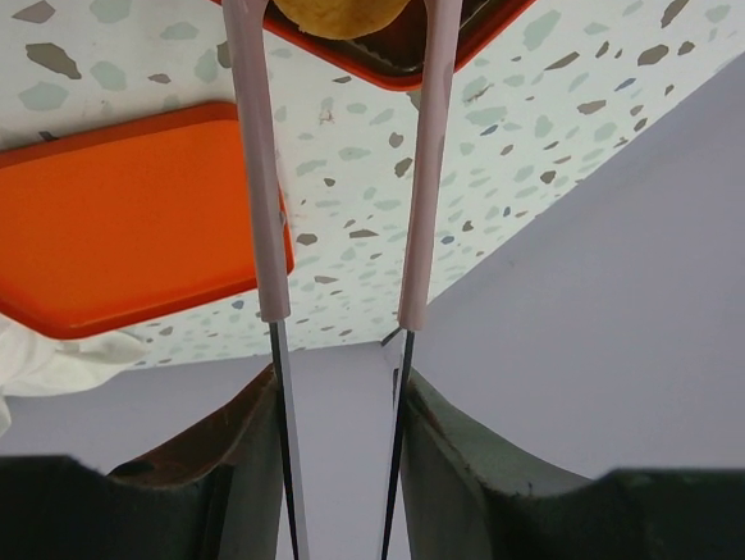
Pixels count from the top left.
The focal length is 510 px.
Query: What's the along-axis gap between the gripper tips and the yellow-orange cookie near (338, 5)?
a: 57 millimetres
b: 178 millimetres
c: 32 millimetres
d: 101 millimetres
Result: a: 57 millimetres
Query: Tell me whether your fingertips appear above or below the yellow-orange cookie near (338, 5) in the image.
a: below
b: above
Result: a: below
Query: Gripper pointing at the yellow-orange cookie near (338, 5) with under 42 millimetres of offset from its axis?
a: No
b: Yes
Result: a: No
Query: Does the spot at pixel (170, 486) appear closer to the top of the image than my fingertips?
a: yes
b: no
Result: b: no
